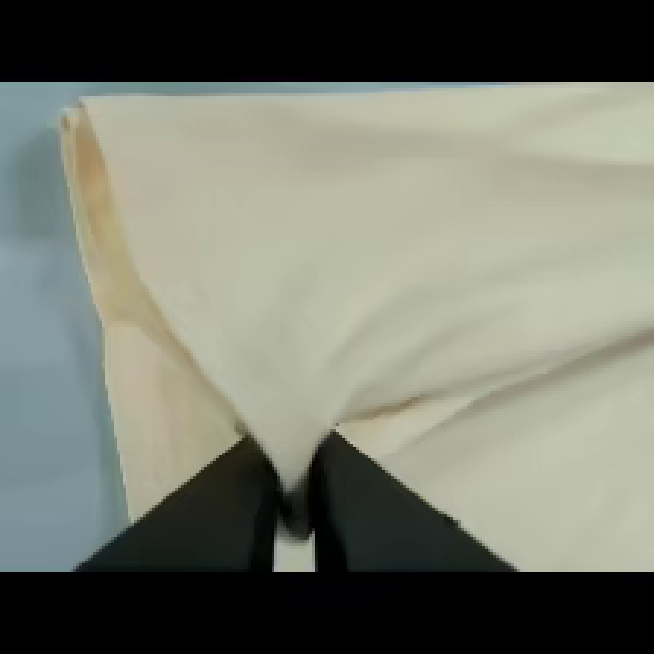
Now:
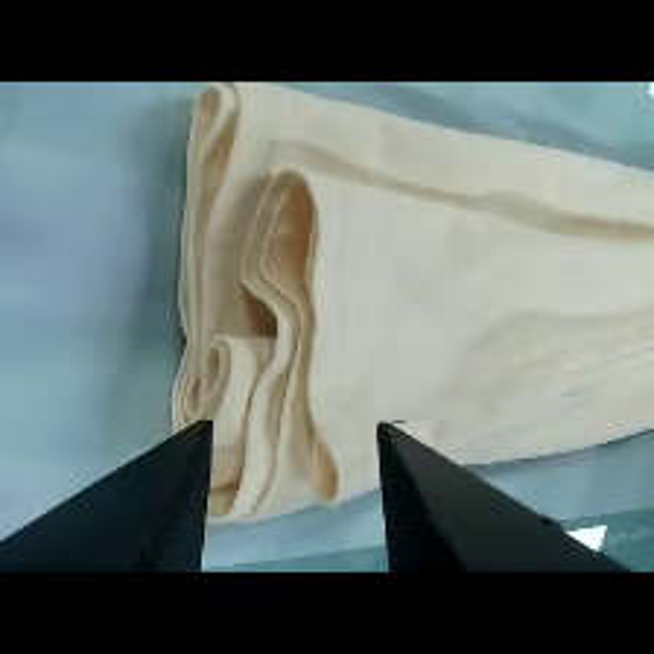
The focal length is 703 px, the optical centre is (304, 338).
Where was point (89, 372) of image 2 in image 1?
[85, 413]
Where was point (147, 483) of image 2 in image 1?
on the gripper
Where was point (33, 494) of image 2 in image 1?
[65, 519]
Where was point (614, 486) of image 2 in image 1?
out of view
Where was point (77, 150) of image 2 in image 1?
[24, 241]
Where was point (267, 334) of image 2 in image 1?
moved
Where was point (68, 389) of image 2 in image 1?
[71, 430]
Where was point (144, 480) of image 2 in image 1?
on the gripper
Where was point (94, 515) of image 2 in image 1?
on the gripper
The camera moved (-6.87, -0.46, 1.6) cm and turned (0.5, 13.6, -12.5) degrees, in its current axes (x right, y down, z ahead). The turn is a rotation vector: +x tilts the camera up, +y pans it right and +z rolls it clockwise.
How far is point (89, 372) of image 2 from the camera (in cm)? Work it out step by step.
Same point in image 1: (85, 413)
Lens distortion: small
Corrected for the turn = (85, 413) rotated by (-0.5, -13.6, 12.5) degrees = (-129, 354)
Disparity in x = -129 − 89 = -218 px
Pixels from centre = -129 − 304 = -433 px
Depth = (focal length × move right − pixels from centre × move ahead) / disparity = (703 × (-6.87) − (-433) × 1.6) / (-218) = (-4829.61 − (-692.8)) / (-218) = -4136.81 / (-218) = 19.0 cm
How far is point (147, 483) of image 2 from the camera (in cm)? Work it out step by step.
Same point in image 1: it moves with the camera, so can't triangulate
Depth ≈ 9.0 cm
